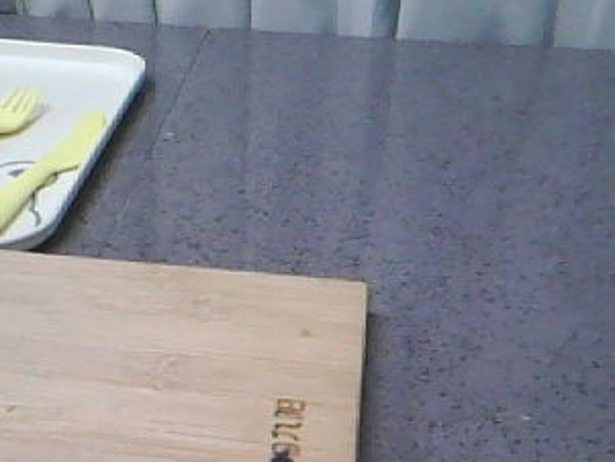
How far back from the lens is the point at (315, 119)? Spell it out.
sixty-two centimetres

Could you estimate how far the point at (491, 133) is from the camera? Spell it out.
sixty-one centimetres

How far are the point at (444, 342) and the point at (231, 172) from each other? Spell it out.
eighteen centimetres

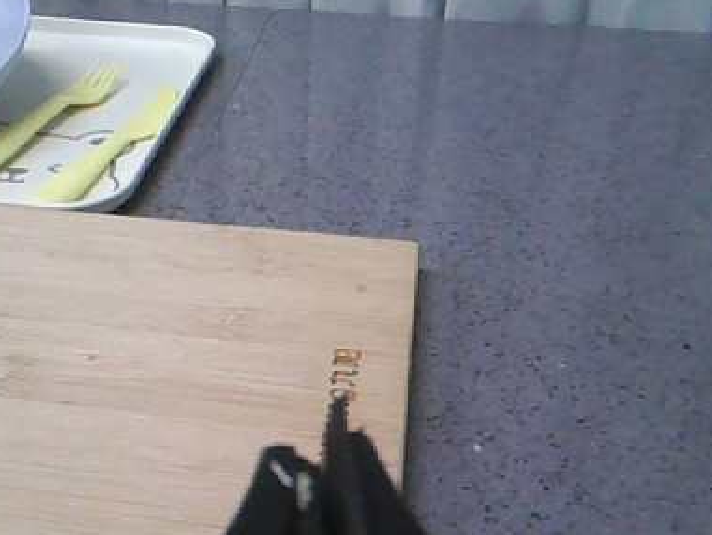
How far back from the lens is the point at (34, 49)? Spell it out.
sixty-four centimetres

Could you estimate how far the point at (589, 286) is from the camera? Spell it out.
forty-three centimetres

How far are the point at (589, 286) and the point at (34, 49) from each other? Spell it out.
forty-two centimetres

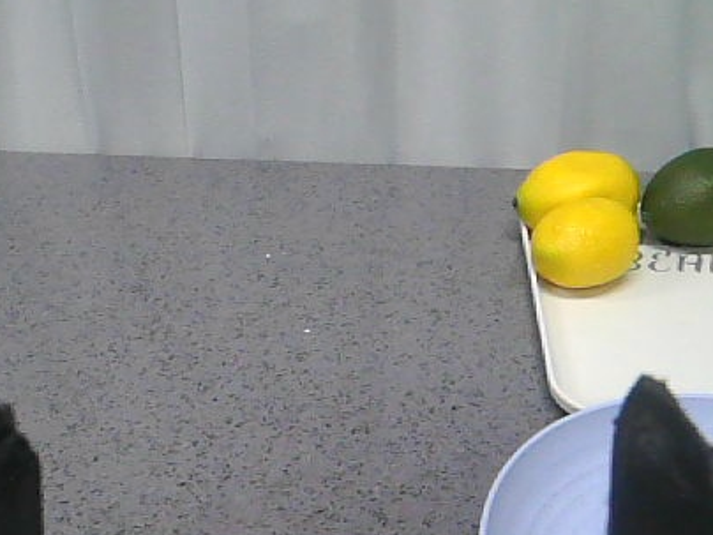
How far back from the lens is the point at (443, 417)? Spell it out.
forty-five centimetres

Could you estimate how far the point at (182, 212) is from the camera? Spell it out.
sixty-eight centimetres

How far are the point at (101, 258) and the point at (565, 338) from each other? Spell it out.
thirty-two centimetres

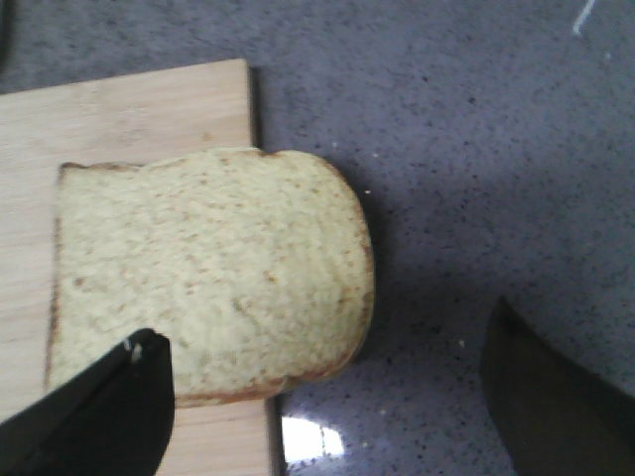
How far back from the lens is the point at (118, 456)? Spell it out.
nine centimetres

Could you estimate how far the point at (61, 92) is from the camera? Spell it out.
twenty-seven centimetres

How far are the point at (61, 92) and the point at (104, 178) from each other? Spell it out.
six centimetres

